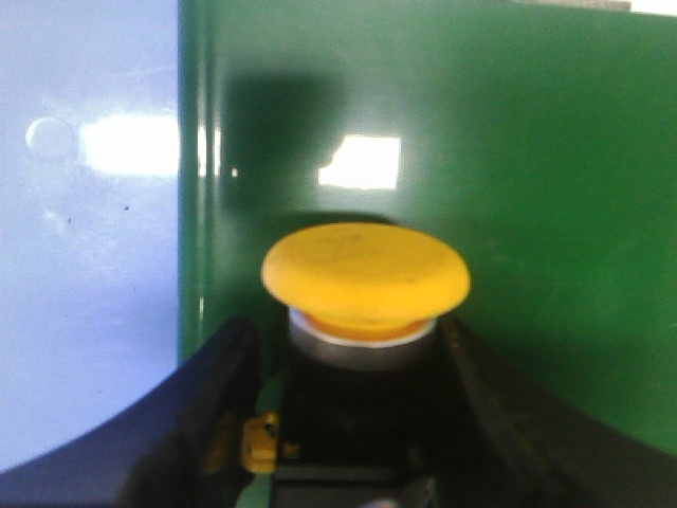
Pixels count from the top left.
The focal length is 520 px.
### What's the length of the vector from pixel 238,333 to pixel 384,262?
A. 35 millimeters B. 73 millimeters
A

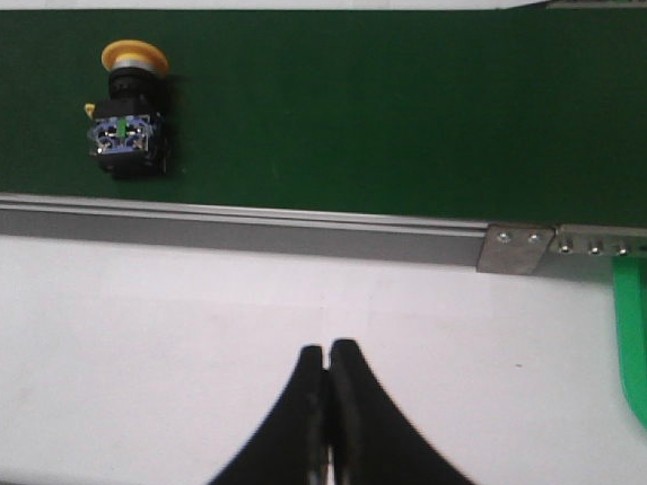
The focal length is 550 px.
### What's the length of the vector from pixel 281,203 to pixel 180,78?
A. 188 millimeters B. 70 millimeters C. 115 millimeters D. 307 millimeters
C

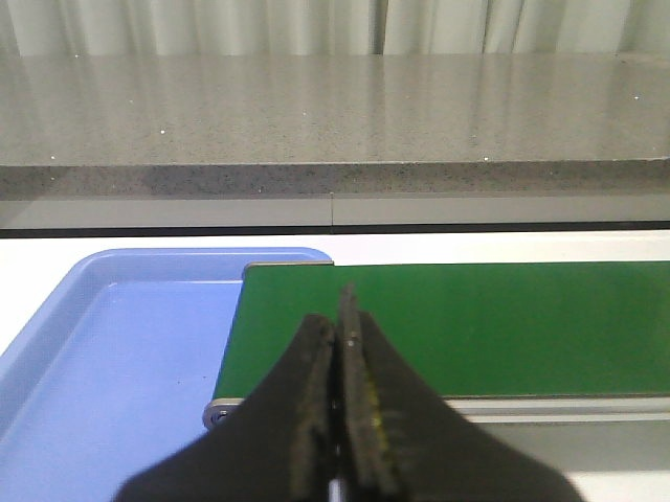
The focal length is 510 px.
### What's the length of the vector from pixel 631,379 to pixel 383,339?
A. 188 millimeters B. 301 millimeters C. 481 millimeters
B

